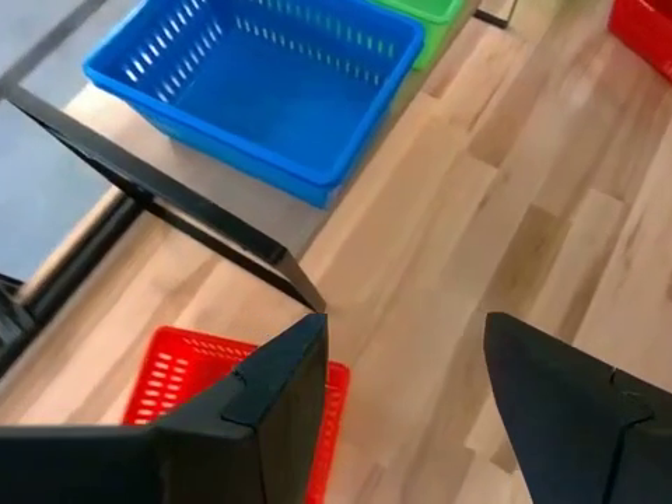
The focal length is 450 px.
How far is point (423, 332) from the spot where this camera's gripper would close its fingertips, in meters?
0.30

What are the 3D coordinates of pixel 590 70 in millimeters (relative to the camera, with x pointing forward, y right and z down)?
(483, 284, -203)

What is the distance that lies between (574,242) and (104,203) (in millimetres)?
450

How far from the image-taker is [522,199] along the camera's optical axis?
1.422ft

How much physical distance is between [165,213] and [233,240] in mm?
224

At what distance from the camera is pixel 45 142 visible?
1.54 m

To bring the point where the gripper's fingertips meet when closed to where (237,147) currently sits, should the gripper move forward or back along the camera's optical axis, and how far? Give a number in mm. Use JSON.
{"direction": "forward", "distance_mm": 120}

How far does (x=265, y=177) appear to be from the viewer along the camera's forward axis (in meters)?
0.27

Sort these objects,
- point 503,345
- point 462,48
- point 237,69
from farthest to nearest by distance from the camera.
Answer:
1. point 462,48
2. point 237,69
3. point 503,345

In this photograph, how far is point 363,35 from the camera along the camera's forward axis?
26.7 cm

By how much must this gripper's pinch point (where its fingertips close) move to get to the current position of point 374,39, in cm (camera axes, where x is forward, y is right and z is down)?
(15.6, 0.4, -14.4)

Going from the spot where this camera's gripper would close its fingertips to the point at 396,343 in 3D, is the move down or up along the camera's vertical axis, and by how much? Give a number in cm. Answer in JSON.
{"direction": "down", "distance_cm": 6.0}

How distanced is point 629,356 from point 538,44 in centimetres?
35.4

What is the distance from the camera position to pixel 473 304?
1.317ft

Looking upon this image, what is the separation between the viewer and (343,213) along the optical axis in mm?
442

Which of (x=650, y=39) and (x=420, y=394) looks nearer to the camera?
(x=420, y=394)

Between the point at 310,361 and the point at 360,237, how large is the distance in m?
0.35

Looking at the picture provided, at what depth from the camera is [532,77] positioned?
0.48m

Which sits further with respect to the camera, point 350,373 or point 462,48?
point 462,48

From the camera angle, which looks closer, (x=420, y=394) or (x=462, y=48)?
(x=420, y=394)

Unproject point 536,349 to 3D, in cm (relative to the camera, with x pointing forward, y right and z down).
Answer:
(8.1, 3.7, 1.8)

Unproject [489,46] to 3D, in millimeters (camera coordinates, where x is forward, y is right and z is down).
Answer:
(503, 175, -233)

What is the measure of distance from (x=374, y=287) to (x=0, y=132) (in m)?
1.66

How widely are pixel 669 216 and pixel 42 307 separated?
1.926 feet

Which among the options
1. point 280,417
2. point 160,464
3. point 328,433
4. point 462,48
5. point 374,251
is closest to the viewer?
point 160,464

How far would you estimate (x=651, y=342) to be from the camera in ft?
1.24

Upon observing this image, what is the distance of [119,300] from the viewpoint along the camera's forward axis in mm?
425
